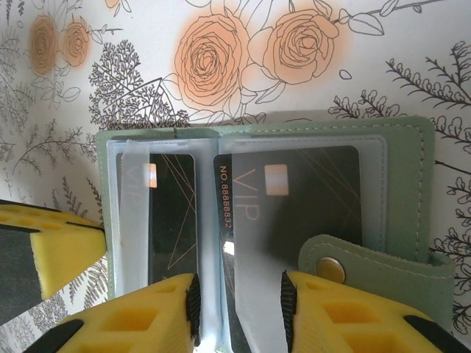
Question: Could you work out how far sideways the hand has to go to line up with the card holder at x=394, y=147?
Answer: right by 4.8 cm

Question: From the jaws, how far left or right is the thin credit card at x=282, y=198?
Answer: right by 1.5 cm

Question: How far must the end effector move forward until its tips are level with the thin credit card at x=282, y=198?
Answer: 1.9 cm

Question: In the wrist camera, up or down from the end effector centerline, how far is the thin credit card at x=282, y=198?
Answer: up by 2.2 cm

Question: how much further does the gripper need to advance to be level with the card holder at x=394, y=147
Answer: 1.4 cm

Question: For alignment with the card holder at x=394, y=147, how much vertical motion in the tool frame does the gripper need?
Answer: up by 4.2 cm

